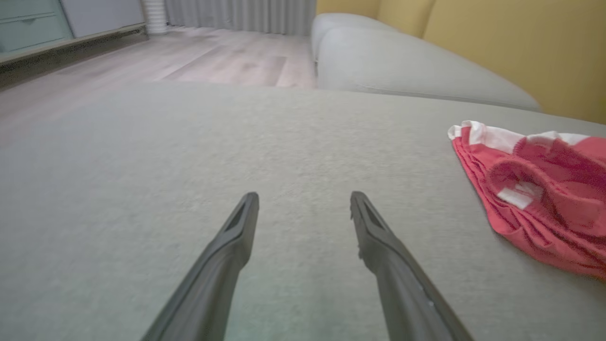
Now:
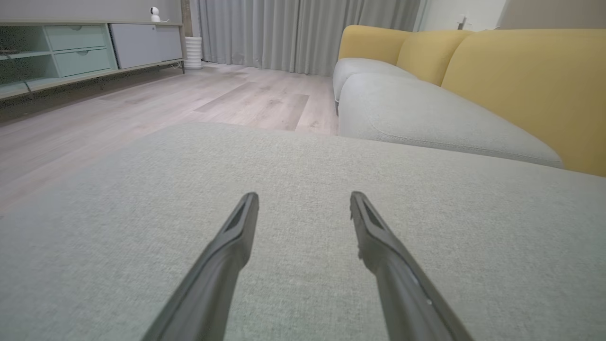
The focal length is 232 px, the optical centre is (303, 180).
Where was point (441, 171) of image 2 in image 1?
[418, 114]
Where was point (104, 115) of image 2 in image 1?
[63, 90]
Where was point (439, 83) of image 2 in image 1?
[421, 36]
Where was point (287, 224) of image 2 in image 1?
[251, 172]
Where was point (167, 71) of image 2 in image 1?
[129, 38]
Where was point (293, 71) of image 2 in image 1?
[269, 31]
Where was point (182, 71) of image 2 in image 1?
[145, 37]
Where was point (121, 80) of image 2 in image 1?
[78, 51]
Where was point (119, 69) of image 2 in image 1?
[74, 38]
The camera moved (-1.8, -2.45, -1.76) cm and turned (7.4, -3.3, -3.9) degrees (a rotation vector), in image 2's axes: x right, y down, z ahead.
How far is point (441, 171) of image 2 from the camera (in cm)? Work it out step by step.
Match in image 1: (418, 114)
Lens distortion: small
With the camera's turn undone = (418, 114) rotated by (-7.4, 3.3, 3.9) degrees = (435, 152)
Disparity in y = 152 − 171 = -19 px
Pixels from centre = 152 − 180 = -28 px
Depth = (focal length × move down − pixels from centre × move ahead) ÷ disparity = (232 × (-2.45) − (-28) × (-1.76)) ÷ (-19) = (-568.4 − 49.28) ÷ (-19) = -617.68 ÷ (-19) = 32.5 cm
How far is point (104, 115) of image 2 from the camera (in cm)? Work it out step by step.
Match in image 1: (63, 90)
Lens distortion: too large to triangulate
Depth by eye ≈ 138.0 cm
